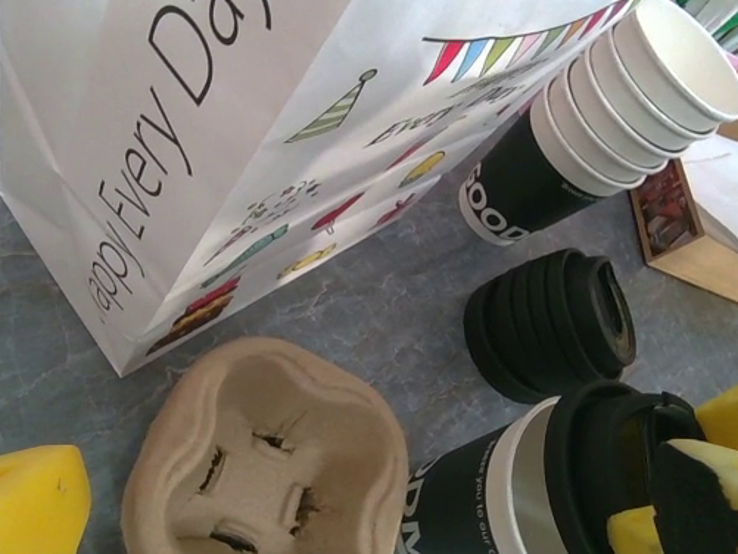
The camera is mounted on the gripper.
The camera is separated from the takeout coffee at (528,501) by 215mm.
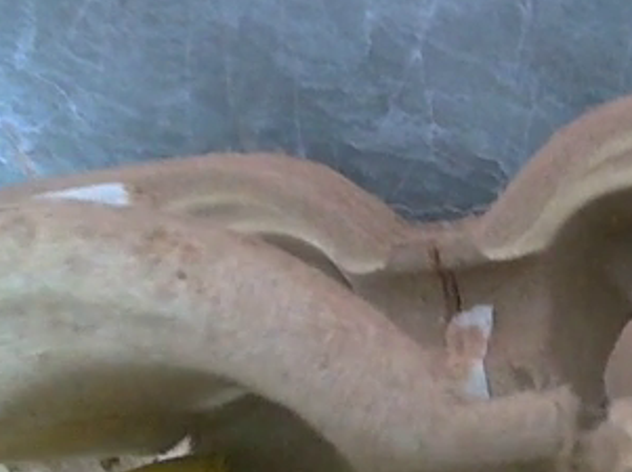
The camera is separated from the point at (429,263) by 128mm.
